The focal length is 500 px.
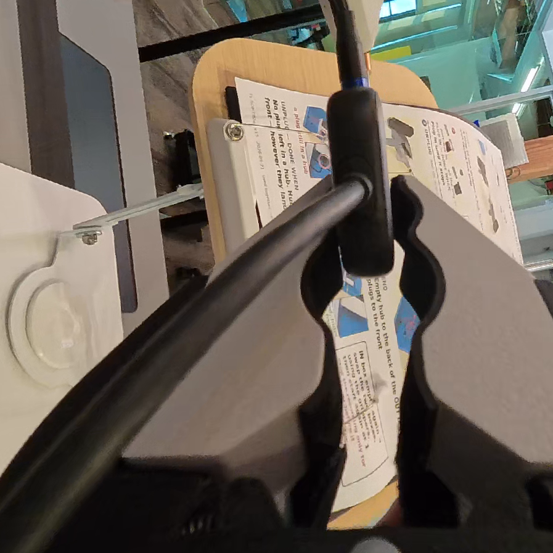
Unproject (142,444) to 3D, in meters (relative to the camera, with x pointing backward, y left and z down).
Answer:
(-0.072, 0.016, 0.022)

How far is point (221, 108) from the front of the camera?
32.9 cm

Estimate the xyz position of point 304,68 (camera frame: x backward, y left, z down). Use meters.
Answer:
(-0.365, -0.024, -0.158)

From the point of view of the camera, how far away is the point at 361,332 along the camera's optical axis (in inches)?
14.07

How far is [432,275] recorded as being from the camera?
93 millimetres

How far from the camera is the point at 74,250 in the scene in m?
0.436

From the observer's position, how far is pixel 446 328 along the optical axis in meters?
0.080

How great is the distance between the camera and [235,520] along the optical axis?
0.061 m

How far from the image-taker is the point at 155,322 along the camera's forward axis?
89 mm

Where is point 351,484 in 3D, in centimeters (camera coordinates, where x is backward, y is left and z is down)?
(-32.2, -5.1, 13.0)

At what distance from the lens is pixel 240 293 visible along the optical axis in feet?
0.278

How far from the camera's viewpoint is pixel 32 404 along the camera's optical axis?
0.375 m
